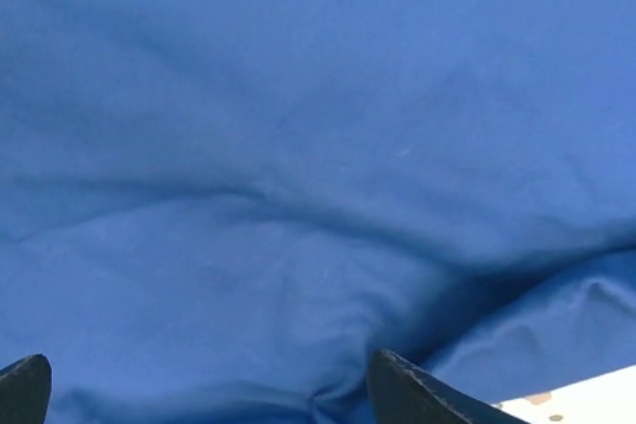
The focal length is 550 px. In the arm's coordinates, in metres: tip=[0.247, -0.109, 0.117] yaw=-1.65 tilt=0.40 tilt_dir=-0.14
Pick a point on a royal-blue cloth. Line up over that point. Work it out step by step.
Royal-blue cloth: at (197, 167)
Spot straight below the gripper: (212, 228)
Error right in the image ≈ -0.006 m
Error up in the image ≈ 0.028 m
Image right, in the arm's axes = (cos(yaw), sin(yaw)) = (cos(-1.65), sin(-1.65)) = (-0.079, -0.997)
Image up, in the arm's axes = (-sin(yaw), cos(yaw)) = (0.997, -0.079)
Move = error right × image right + error up × image up = -0.006 × (-0.079, -0.997) + 0.028 × (0.997, -0.079) = (0.028, 0.004) m
Goal = tip + move = (0.247, -0.109) + (0.028, 0.004) = (0.275, -0.105) m
Length of the move = √(0.028² + 0.004²) = 0.028 m
Lined up already (within 0.02 m)? 0.028 ≥ 0.02, so no
